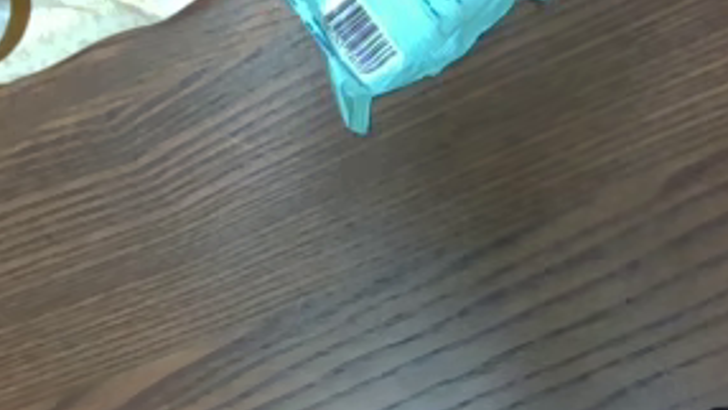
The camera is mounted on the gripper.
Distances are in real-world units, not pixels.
Prompt: Please estimate how far the spot at (164, 26) lies from the spot at (255, 352). Use a full sentence.
Response: A straight line from the spot at (164, 26) to the spot at (255, 352) would be 4.8 inches long.

Prompt: Along the viewing direction, how far away is the spot at (62, 314)? Answer in a sentence.
Response: The camera's distance to the spot at (62, 314) comes out to 12.0 inches.

Prompt: Give the depth of the spot at (288, 393) relative to the camera. Use a full sentence.
Response: The distance between the lens and the spot at (288, 393) is 12.1 inches.

Prompt: Please report the distance between the lens and the spot at (14, 136). Use a full sentence.
Response: The picture puts the spot at (14, 136) at a depth of 11.4 inches.

